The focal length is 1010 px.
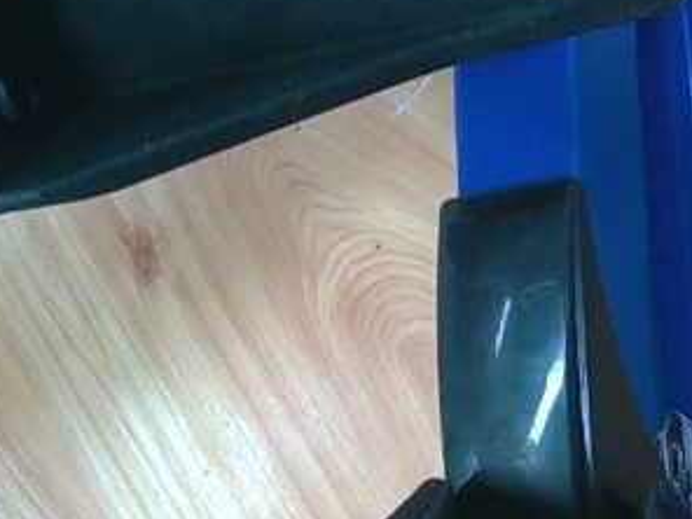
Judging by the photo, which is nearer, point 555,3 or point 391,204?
point 555,3

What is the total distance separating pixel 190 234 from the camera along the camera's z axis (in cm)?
27.5

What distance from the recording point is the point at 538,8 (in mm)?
113

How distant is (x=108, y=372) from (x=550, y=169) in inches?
7.45

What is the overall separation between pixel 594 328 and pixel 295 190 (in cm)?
12.6

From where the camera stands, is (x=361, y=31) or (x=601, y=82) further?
(x=601, y=82)

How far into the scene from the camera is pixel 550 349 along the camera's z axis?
0.431 ft

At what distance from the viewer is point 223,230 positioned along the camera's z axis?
0.27m

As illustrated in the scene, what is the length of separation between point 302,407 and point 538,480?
0.403 feet

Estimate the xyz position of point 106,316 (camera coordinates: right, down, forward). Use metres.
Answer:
(-0.064, 0.017, 0.301)

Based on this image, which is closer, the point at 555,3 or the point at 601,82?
the point at 555,3

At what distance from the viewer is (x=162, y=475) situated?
285 millimetres

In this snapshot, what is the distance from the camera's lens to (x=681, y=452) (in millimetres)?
151

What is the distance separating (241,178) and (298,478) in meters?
0.07

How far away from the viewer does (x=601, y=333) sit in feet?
0.43

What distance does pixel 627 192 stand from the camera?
0.486ft

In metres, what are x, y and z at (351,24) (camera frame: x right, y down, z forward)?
(0.001, -0.025, 0.116)

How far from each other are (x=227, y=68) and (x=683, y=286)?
80 millimetres

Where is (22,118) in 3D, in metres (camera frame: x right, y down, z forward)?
(-0.034, -0.015, 0.122)

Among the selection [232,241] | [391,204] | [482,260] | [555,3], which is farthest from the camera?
[232,241]

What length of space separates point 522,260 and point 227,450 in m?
0.15

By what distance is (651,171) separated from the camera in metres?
0.16

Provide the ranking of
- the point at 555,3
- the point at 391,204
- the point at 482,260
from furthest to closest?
the point at 391,204 → the point at 482,260 → the point at 555,3
